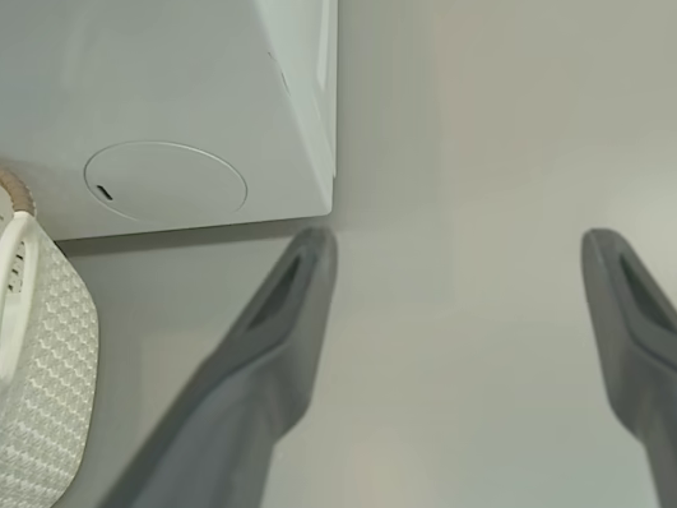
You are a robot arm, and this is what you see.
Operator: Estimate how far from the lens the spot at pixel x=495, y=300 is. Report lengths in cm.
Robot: About 46.2 centimetres.
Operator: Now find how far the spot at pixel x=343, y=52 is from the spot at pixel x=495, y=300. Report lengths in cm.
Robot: 33.2 centimetres or so.
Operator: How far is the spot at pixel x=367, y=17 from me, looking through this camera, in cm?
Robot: Roughly 68.4 centimetres.
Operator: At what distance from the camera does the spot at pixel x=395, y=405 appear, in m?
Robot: About 0.431 metres from the camera.
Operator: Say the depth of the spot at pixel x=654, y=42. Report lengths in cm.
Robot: 59.0 centimetres or so.
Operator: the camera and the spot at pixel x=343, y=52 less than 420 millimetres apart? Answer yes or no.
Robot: no
